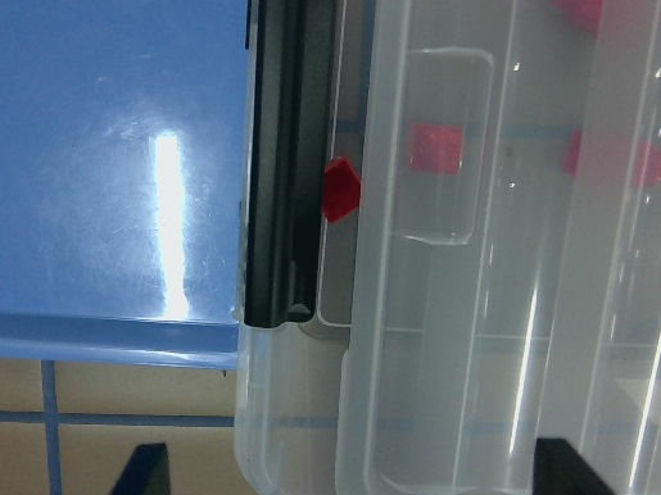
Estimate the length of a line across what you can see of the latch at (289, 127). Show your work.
Actual size ~ 3.4 cm
Endpoints: (253, 126), (330, 130)
Size in pixels = sqrt((330 - 253)**2 + (130 - 126)**2) = 77 px
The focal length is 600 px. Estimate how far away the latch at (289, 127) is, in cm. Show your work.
Distance = focal length * actual size / size in pixels = 600 * 3.4 / 77 = 26.5 cm
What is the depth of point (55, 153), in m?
0.422
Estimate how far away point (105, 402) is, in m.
0.467
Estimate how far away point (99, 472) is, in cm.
48.2
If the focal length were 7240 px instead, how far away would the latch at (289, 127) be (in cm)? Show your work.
Distance = focal length * actual size / size in pixels = 7240 * 3.4 / 77 = 319.7 cm
